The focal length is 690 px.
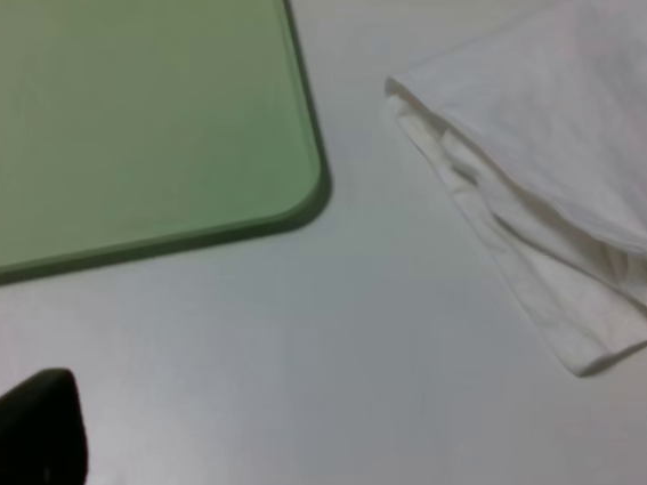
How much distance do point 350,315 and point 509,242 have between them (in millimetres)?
94

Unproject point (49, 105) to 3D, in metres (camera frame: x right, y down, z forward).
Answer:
(-0.167, -0.084, 0.431)

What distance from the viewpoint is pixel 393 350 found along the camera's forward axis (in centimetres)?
35.0

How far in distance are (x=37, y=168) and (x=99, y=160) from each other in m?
0.036

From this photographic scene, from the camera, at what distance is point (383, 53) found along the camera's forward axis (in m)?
0.445

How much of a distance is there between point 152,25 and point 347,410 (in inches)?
11.19

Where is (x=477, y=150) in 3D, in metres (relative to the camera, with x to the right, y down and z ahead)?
(0.088, -0.053, 0.394)

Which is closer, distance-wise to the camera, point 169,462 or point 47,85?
point 169,462

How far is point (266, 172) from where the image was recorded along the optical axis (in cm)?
40.2

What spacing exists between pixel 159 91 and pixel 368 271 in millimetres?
177

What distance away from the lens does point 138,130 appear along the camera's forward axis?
420 mm

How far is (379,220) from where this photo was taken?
38.8 centimetres

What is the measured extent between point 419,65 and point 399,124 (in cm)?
3.7

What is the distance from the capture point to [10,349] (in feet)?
1.183

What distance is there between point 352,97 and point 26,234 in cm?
20.5

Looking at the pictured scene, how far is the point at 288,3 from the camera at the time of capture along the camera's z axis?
0.473 m

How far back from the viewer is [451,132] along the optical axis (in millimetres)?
402

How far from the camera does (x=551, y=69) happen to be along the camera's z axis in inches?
16.33

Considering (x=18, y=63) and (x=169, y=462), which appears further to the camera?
(x=18, y=63)

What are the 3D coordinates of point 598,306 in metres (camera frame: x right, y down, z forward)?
(0.137, 0.032, 0.343)
